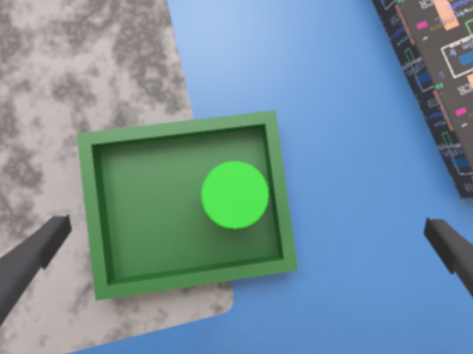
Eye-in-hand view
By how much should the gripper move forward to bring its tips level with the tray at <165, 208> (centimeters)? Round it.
10 centimeters.
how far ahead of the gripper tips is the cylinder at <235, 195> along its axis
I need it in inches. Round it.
2 inches.
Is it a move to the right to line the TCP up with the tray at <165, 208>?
No.
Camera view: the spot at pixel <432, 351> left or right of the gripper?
Right.
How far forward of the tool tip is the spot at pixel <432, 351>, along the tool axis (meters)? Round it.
0.08 meters.
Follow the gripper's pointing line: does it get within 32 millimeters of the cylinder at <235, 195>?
Yes.
